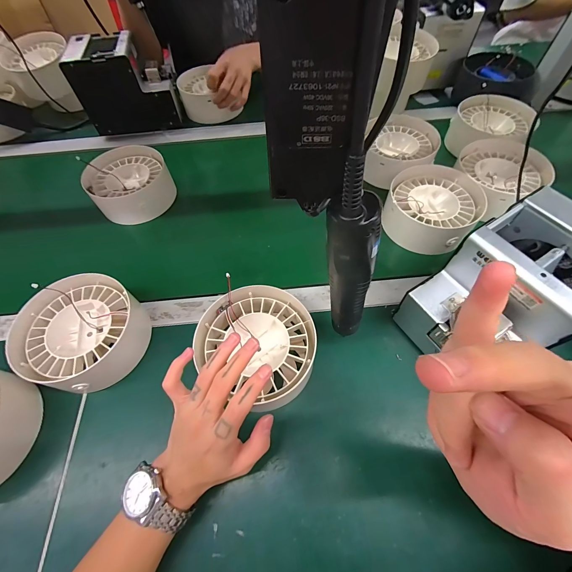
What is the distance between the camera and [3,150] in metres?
0.695

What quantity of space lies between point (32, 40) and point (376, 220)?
100.0 centimetres

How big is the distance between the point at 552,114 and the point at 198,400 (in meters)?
1.000

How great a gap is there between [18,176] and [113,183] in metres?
0.436

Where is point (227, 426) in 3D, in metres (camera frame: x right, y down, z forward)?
(-0.048, 0.116, 0.235)

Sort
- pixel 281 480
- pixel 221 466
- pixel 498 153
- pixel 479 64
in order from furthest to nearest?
pixel 479 64
pixel 498 153
pixel 281 480
pixel 221 466

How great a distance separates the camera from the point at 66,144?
0.701m

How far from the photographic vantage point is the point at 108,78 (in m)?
0.593

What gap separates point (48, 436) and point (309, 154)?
1.461ft

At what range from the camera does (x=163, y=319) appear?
41.8 centimetres

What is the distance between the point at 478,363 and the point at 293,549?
0.307m

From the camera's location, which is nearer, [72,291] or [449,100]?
[72,291]

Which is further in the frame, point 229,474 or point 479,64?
point 479,64

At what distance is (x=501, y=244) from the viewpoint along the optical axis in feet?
0.909

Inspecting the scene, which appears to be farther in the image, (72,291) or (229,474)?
(72,291)

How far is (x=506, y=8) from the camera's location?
89.6 cm

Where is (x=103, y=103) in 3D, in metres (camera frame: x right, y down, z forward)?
(-0.398, -0.397, 0.625)

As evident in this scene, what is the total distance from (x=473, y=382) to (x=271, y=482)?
30.4 centimetres

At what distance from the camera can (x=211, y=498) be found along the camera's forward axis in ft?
1.009

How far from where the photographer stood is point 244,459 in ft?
0.837

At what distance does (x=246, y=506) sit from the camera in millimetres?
302

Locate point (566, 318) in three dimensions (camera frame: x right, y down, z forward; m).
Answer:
(0.244, 0.028, 0.249)

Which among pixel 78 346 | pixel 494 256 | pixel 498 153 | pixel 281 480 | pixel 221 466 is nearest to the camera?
pixel 221 466
